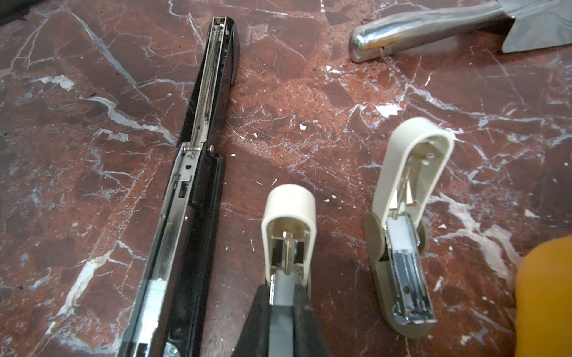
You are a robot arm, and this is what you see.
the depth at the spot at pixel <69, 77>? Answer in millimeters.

222mm

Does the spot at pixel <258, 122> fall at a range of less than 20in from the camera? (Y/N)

Y

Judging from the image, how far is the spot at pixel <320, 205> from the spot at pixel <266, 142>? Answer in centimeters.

6.8cm

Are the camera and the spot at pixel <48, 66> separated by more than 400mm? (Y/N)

N

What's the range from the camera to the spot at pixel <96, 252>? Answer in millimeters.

148mm

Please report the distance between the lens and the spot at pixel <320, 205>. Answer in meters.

0.151m

